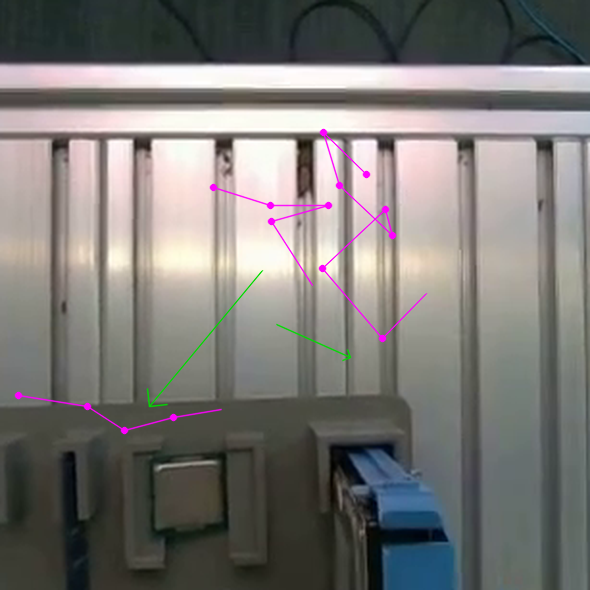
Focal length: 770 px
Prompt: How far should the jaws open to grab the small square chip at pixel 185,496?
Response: 3.1 cm

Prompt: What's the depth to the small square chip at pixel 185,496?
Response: 35.0 cm

